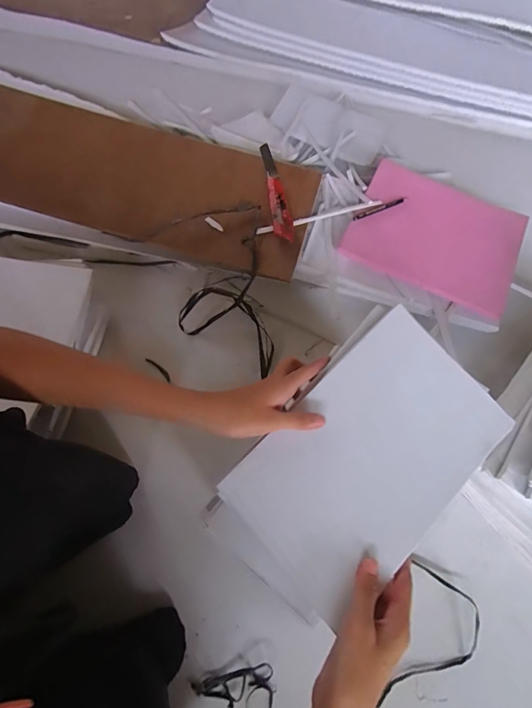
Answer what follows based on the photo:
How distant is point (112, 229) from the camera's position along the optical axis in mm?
635

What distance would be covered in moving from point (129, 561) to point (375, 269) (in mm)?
560

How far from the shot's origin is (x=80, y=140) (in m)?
0.662

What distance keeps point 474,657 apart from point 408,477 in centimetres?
32.7

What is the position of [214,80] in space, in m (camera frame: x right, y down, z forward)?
(-0.108, -0.572, 0.800)

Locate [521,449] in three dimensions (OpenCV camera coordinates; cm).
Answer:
(31.7, 11.9, 47.4)

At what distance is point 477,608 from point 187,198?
741 millimetres

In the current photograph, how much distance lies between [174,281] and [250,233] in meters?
0.153

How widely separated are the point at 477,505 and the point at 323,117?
0.752m

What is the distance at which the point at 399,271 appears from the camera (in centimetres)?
61.3

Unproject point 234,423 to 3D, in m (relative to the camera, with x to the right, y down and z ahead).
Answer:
(-0.028, 0.062, 0.338)

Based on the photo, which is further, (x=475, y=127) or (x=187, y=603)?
(x=475, y=127)

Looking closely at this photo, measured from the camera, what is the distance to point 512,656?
496mm

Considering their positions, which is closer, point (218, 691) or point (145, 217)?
point (218, 691)

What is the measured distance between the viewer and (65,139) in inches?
26.00

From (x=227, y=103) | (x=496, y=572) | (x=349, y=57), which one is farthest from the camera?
(x=349, y=57)

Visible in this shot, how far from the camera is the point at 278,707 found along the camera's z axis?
47.0cm

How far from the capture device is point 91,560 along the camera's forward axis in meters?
0.498

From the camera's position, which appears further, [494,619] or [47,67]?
[47,67]

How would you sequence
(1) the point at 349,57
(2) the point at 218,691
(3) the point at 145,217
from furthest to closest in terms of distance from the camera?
(1) the point at 349,57
(3) the point at 145,217
(2) the point at 218,691

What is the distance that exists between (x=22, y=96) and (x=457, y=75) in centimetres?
88.2

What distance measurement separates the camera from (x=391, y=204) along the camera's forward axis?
643 mm

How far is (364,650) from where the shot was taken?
0.277 m
